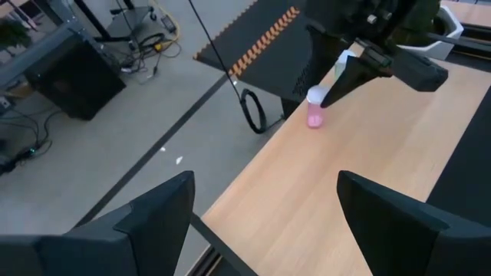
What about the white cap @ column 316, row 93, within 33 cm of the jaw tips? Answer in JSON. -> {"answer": true}
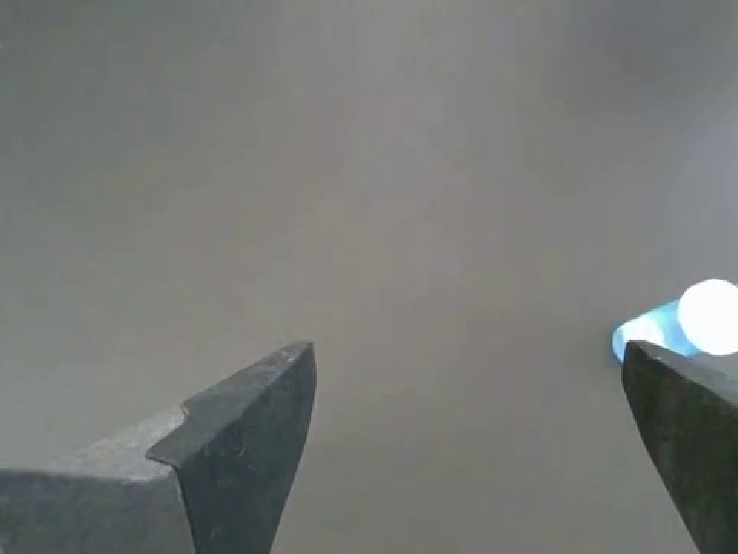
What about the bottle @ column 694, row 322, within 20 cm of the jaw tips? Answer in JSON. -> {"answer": true}
